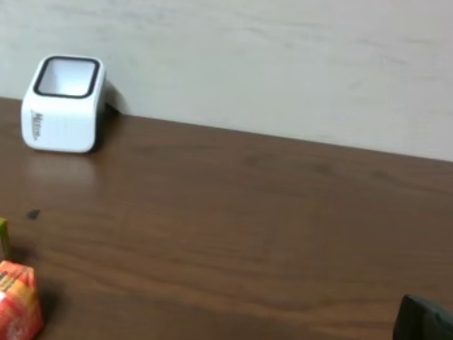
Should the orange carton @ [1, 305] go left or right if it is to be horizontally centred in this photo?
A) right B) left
A
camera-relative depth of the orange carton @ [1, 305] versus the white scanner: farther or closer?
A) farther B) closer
B
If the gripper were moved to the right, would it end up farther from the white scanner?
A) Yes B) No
A
